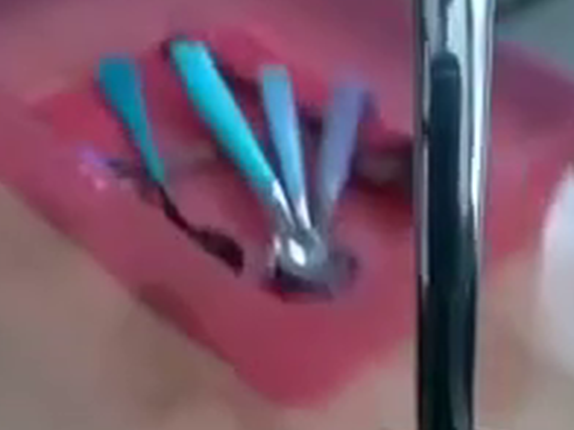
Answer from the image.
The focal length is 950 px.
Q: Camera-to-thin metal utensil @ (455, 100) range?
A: about 101mm
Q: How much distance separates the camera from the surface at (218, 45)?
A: about 556mm
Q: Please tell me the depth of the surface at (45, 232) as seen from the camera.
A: about 444mm
